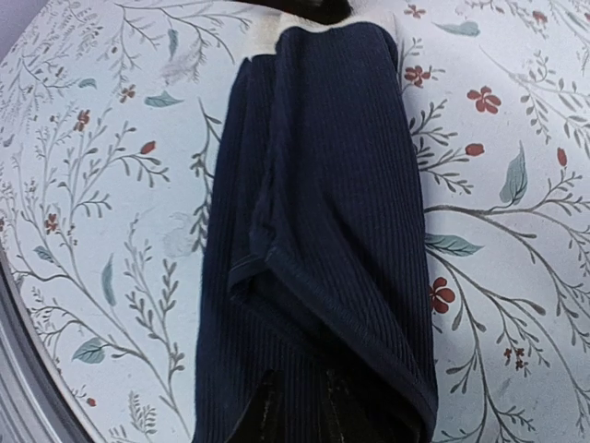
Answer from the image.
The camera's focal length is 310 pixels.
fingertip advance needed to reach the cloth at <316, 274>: 0.02 metres
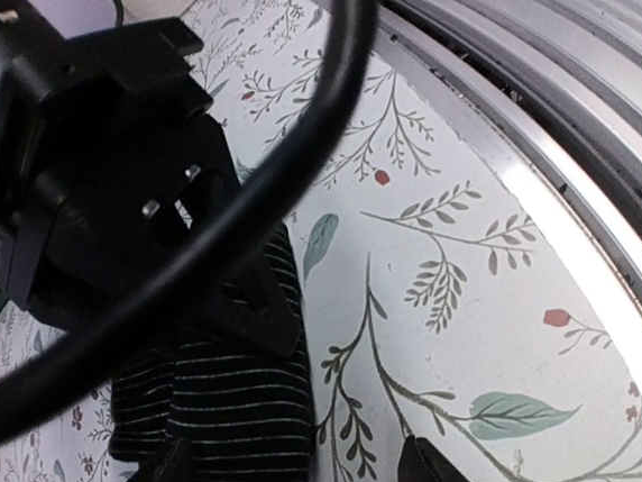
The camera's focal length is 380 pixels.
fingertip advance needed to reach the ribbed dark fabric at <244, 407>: 0.02 metres
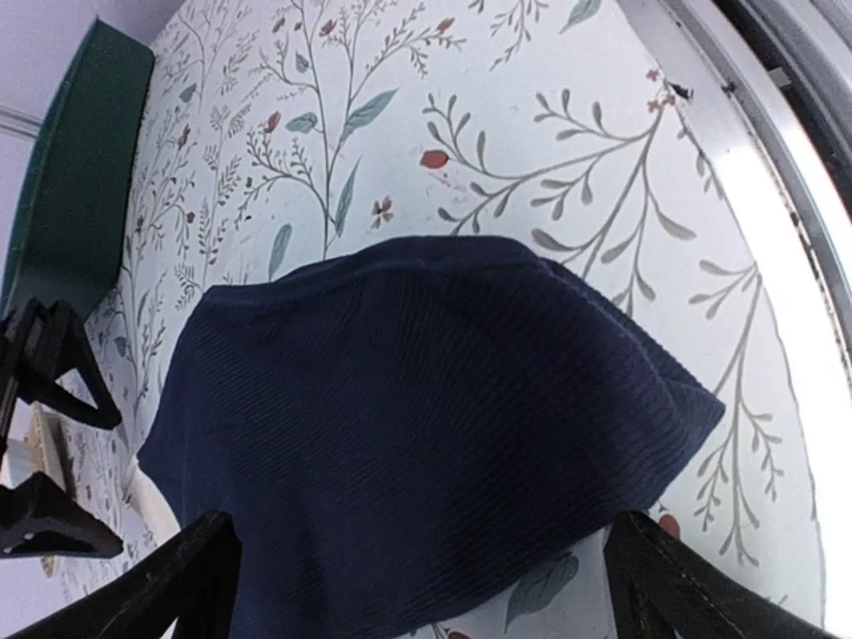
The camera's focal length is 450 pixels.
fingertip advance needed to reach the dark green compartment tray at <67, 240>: 0.19 metres
